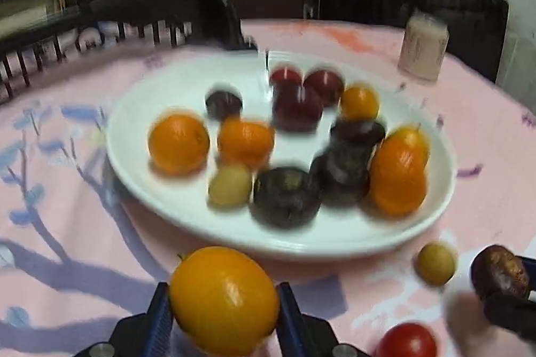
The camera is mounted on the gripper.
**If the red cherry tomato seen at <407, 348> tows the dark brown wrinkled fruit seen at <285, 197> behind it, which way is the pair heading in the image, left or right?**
Right.

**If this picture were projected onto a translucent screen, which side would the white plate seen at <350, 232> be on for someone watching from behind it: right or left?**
Left.

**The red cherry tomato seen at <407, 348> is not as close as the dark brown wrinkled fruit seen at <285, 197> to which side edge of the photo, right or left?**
Left.

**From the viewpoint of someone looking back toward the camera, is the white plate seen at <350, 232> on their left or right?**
Left.

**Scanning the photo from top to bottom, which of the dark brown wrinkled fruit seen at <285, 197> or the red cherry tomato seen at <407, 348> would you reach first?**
The dark brown wrinkled fruit.

